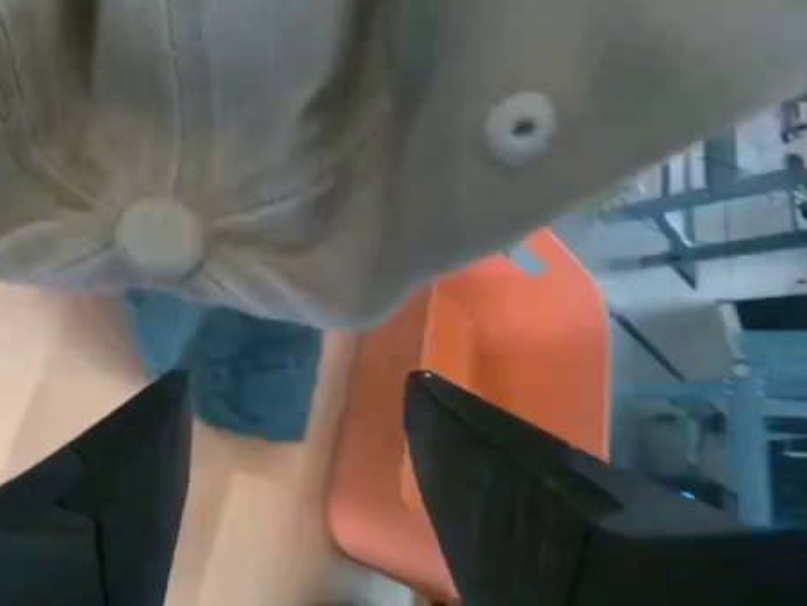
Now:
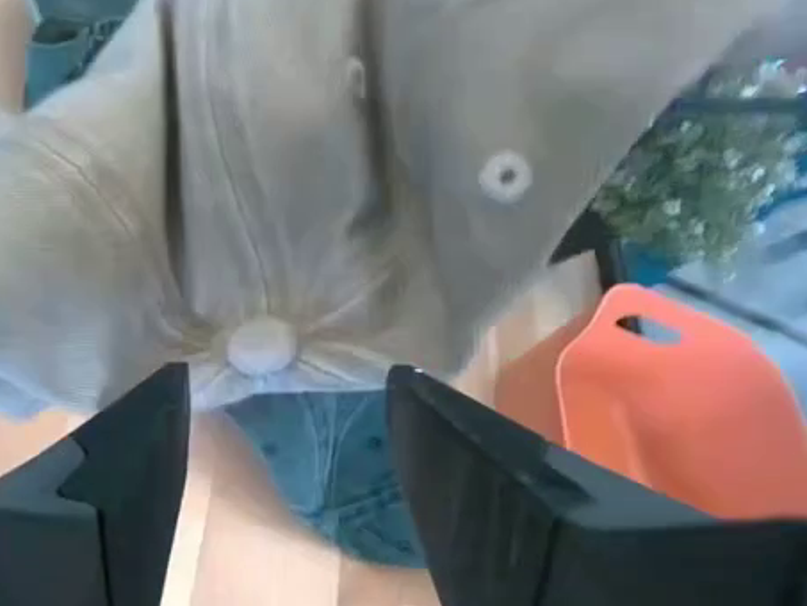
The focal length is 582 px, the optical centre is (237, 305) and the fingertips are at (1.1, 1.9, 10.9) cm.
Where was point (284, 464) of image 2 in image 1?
[148, 315]
